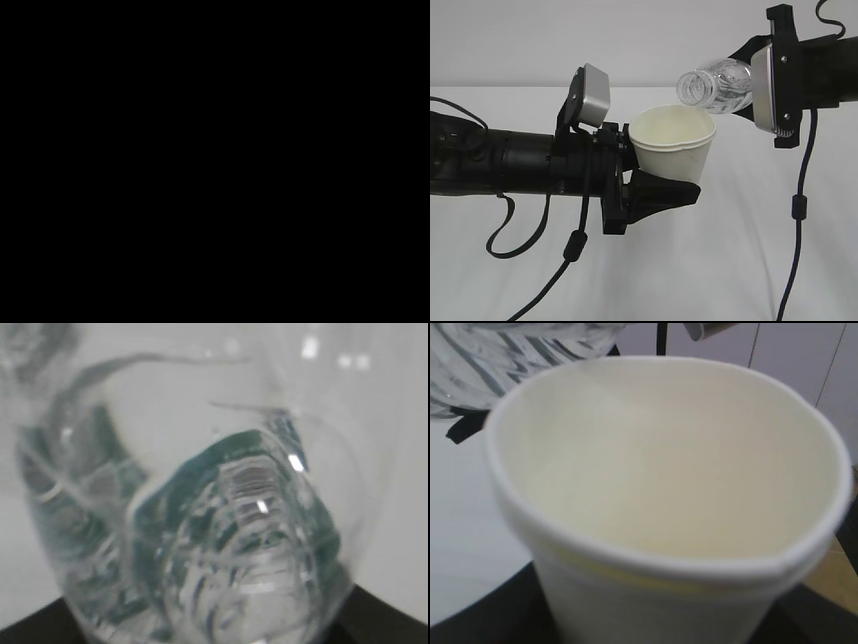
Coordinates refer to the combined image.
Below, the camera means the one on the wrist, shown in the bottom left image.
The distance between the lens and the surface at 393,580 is 34.8 centimetres.
